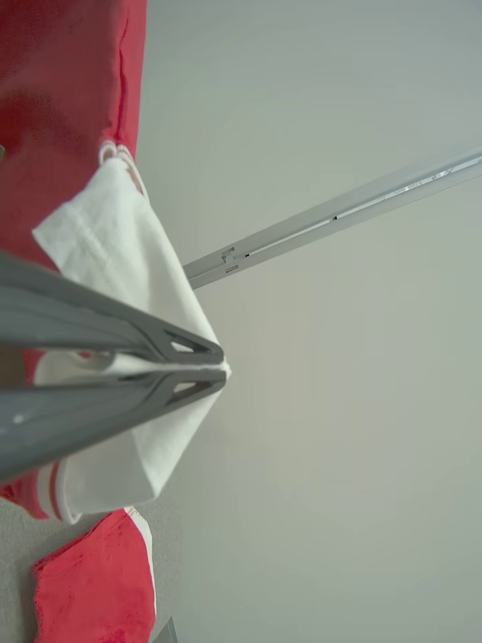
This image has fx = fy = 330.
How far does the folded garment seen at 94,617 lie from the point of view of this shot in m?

roughly 0.287 m

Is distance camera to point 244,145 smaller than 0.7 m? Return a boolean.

false

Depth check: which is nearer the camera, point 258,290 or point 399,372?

point 399,372

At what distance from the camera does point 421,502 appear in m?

roughly 0.639 m

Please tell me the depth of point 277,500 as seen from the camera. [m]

roughly 0.731 m

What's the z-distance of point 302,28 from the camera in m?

roughly 0.885 m

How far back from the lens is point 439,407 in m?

roughly 0.660 m

